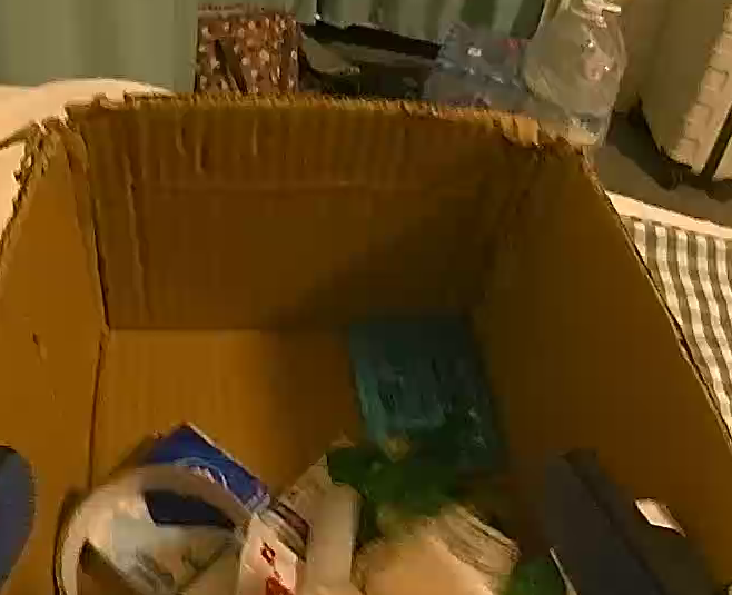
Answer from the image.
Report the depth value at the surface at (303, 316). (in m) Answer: 0.348 meters
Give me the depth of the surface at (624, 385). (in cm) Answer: 24.8 centimeters
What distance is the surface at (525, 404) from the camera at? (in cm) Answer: 31.9 centimeters
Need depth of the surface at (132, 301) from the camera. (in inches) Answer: 12.5 inches
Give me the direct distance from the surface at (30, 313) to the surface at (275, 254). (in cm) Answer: 12.8 centimeters
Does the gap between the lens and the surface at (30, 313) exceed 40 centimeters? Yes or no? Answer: no
